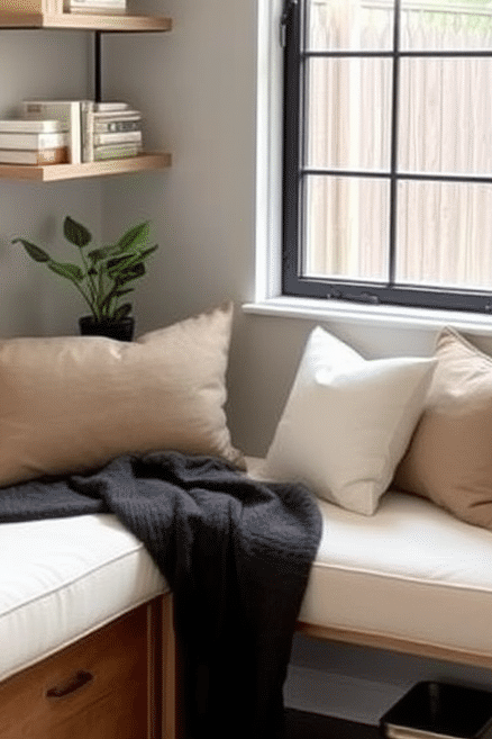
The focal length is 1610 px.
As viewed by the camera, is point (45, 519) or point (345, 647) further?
point (345, 647)

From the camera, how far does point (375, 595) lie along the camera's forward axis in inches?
125

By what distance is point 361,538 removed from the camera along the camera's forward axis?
10.9 feet

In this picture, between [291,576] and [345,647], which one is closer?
[291,576]

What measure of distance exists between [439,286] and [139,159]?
0.79m

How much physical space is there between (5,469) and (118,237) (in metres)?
0.90

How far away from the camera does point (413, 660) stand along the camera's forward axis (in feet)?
12.6

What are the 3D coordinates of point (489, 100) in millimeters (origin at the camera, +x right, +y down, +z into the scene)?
(570, -628, 3734)

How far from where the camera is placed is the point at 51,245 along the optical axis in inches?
157

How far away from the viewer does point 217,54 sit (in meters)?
3.91

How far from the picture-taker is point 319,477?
3.53 meters

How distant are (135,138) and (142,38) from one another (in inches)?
11.2

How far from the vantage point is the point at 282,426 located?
3.64 metres

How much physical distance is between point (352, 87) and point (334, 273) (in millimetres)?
465

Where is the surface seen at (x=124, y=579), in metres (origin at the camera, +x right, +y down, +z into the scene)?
(-0.24, 0.41, 3.16)

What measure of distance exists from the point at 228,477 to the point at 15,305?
762 millimetres

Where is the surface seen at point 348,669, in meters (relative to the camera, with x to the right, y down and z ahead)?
(0.24, 0.71, 3.88)

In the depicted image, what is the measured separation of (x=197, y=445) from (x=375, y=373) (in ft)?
1.44

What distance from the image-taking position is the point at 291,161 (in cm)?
399

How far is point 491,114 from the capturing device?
12.3ft
